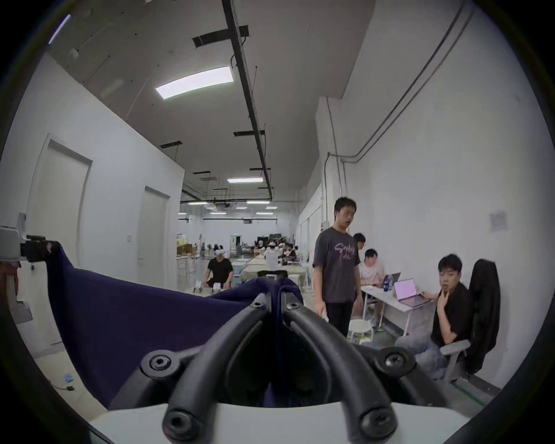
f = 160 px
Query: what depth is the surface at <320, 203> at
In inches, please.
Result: 178.6 in
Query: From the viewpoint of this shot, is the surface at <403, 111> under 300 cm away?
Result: Yes
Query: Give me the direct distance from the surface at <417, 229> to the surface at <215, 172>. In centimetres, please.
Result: 907.6 cm
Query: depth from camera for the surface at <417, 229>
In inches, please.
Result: 62.2 in
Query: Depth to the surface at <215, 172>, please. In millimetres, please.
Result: 8435 mm
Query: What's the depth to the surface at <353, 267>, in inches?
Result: 52.8 in
